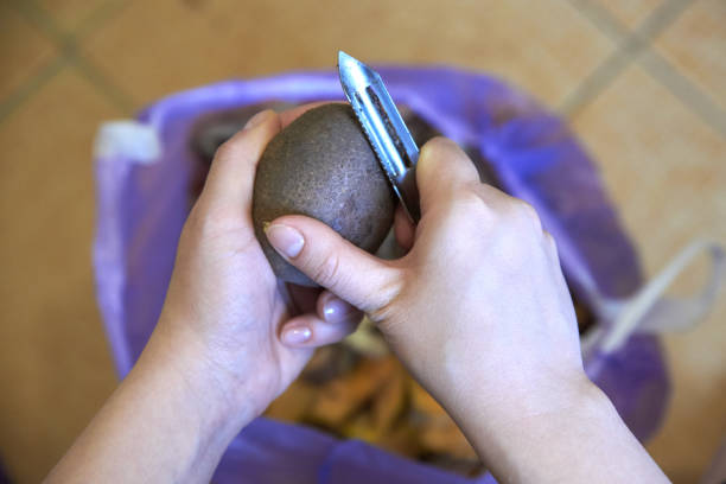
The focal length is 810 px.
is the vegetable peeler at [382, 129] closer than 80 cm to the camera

Yes.

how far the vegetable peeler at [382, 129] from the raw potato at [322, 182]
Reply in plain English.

3.4 cm

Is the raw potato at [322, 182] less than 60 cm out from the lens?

Yes.

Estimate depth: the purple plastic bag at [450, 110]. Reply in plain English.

Somewhere near 53.2 cm.

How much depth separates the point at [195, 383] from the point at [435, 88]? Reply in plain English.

About 14.7 cm further away.

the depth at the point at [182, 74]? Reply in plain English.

I'd estimate 69.9 cm.

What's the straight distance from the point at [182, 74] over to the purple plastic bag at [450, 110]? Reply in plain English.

27.7 cm or so.

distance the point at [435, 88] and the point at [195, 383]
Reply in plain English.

Close to 25.6 cm.

